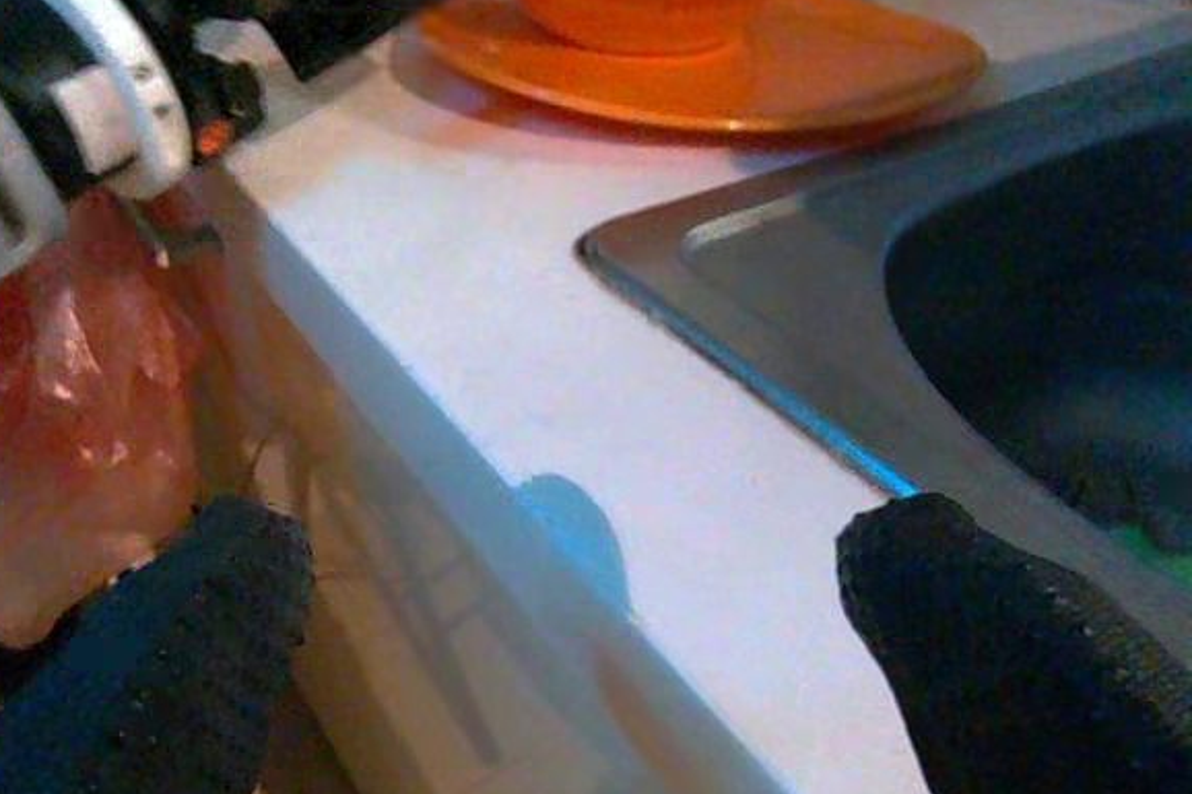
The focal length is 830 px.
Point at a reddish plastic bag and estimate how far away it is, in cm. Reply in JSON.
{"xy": [81, 477], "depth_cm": 42.9}
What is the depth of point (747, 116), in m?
0.280
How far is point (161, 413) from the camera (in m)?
0.450
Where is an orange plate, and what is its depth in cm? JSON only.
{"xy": [801, 54], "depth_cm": 34.5}
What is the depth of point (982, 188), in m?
0.291
